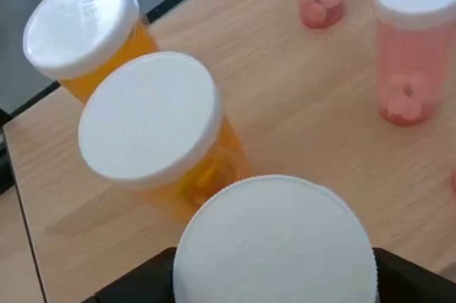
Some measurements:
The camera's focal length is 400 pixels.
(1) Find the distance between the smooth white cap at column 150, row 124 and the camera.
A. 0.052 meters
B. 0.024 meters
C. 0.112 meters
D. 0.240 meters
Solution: C.
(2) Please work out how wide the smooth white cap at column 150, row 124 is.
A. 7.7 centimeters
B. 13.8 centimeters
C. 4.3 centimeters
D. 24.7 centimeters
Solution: C.
